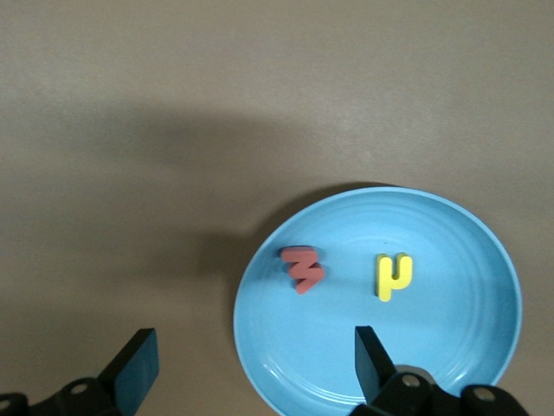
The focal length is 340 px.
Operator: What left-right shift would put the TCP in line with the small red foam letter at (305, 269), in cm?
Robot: 3.0 cm right
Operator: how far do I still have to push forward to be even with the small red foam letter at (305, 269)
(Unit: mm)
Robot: approx. 73 mm
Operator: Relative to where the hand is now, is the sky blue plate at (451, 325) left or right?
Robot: right
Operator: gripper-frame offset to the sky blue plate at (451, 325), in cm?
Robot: 14.0 cm right; 3.6 cm down; 7.9 cm forward
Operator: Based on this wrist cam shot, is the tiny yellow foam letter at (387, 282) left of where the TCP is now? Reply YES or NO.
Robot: NO
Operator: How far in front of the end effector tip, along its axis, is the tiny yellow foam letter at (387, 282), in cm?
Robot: approx. 7.1 cm
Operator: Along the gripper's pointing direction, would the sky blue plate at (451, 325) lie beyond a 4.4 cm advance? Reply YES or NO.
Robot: YES
